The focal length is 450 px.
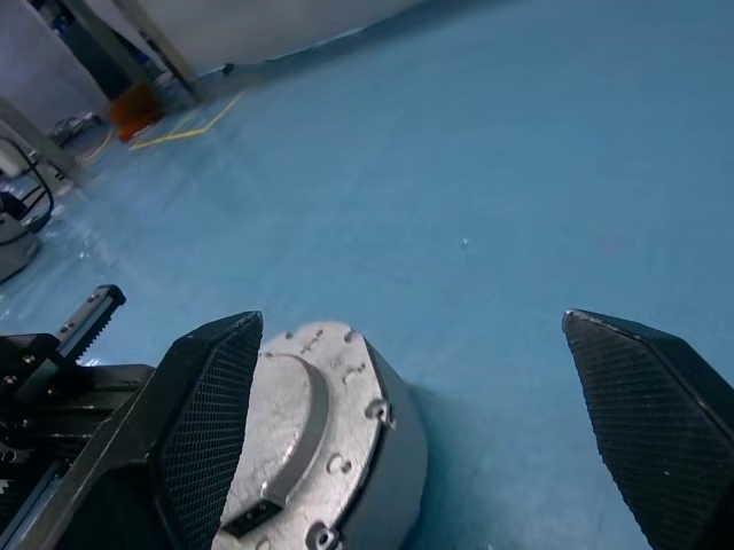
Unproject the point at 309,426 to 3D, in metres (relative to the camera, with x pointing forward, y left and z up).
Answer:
(0.130, 0.015, -0.044)

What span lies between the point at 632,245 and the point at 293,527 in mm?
167

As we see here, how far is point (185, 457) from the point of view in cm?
6.5

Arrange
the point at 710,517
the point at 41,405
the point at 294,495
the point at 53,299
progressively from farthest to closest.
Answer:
the point at 53,299, the point at 41,405, the point at 294,495, the point at 710,517

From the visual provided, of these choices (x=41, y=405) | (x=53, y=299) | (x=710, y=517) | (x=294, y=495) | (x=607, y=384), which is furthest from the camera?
(x=53, y=299)

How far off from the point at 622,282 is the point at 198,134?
642 millimetres

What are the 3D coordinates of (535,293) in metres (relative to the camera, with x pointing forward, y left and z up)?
(0.193, -0.074, -0.009)

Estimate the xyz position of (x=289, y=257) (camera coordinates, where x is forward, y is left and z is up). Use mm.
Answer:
(313, 49, 11)

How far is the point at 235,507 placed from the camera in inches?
4.77

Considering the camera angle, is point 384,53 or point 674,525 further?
point 384,53

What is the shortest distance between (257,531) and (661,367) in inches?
4.25

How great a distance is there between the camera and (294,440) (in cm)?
12.7

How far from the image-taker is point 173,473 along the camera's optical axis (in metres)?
0.062

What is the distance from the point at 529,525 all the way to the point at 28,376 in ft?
0.575

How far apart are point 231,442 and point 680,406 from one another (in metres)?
0.074

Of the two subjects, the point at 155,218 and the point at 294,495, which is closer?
the point at 294,495

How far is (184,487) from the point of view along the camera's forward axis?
0.213 feet

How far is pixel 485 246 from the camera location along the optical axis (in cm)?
22.8

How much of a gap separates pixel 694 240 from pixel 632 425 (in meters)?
0.136

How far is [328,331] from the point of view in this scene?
16.6 centimetres

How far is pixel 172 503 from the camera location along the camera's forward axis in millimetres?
62

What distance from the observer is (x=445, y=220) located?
259 mm

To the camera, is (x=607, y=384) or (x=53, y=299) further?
(x=53, y=299)
